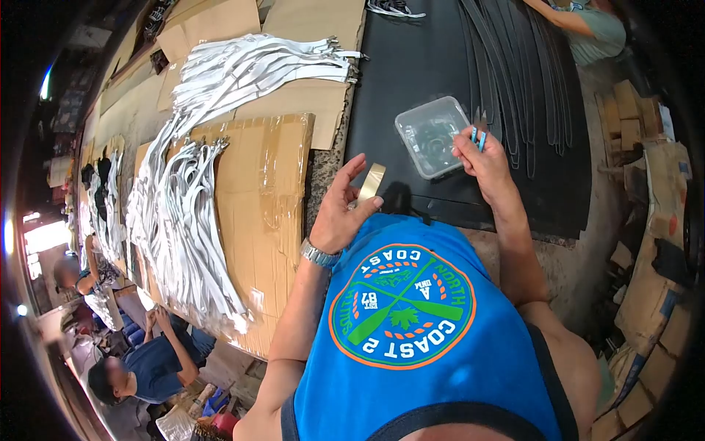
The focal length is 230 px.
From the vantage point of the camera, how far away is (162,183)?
491 mm

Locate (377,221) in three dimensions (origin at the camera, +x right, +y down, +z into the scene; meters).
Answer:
(0.049, -0.021, 0.522)

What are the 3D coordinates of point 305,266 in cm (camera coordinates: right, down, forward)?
(-7.5, 5.1, 32.2)

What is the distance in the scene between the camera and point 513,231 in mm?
274

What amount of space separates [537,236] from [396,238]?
46.3 cm

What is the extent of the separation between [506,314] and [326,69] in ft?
2.057

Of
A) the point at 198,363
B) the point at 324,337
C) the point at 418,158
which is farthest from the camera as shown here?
the point at 198,363

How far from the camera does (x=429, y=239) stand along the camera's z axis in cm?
34.1

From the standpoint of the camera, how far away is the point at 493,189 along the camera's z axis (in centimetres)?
27.2

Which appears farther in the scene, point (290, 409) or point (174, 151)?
point (174, 151)

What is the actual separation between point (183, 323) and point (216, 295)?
58.9 cm

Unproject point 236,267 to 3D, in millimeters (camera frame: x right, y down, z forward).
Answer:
(-363, 109, 608)

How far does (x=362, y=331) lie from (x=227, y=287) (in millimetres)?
564

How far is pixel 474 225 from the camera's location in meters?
0.515

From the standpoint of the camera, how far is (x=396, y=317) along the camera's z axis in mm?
240

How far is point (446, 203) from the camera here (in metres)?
0.538

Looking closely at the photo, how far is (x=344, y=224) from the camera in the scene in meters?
0.317

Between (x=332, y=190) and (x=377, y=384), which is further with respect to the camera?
(x=332, y=190)

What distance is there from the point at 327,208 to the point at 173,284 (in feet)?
2.516

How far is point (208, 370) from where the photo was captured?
183.2 cm

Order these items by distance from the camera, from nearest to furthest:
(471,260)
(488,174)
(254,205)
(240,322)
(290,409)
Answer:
(290,409)
(488,174)
(471,260)
(254,205)
(240,322)

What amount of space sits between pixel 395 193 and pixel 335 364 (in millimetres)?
423

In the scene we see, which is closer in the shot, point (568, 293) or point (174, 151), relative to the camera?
point (174, 151)
